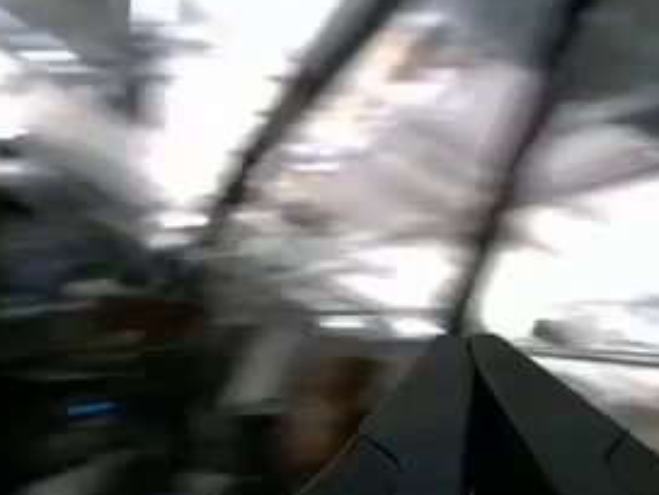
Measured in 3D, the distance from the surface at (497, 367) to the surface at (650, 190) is 3.2 meters.
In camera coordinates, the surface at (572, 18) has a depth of 2.5 meters.
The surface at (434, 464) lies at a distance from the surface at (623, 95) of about 2.9 meters.
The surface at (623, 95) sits 2.7 meters from the camera.
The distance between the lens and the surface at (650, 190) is 3.0 meters.
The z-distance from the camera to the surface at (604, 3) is 2.4 meters.
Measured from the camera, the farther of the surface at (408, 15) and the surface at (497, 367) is the surface at (408, 15).
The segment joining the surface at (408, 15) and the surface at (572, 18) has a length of 0.6 meters.
